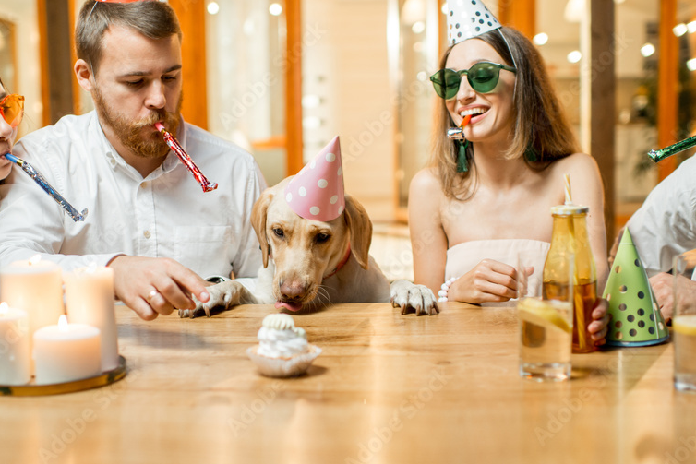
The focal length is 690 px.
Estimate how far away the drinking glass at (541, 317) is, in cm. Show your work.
Edge pixels: (540, 262), (539, 379)
True span ≈ 18.1 cm
Span in pixels = sqrt((540 - 539)^2 + (379 - 262)^2) = 117 px
Distance from the camera = focal length * true span / span in pixels = 690 * 18.1 / 117 = 106.7 cm
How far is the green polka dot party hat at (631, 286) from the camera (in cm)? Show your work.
Edge pixels: (624, 229), (666, 340)
True span ≈ 21.6 cm
Span in pixels = sqrt((666 - 624)^2 + (340 - 229)^2) = 119 px
Distance from the camera = focal length * true span / span in pixels = 690 * 21.6 / 119 = 125.2 cm
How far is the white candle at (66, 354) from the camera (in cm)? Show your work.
Edge pixels: (64, 315), (64, 382)
True span ≈ 10.2 cm
Span in pixels = 382 - 315 = 67 px
Distance from the camera = focal length * true span / span in pixels = 690 * 10.2 / 67 = 105.0 cm
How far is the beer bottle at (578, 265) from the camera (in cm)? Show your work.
Edge pixels: (565, 174), (587, 352)
True span ≈ 29.9 cm
Span in pixels = sqrt((587 - 565)^2 + (352 - 174)^2) = 179 px
Distance from the camera = focal length * true span / span in pixels = 690 * 29.9 / 179 = 115.3 cm
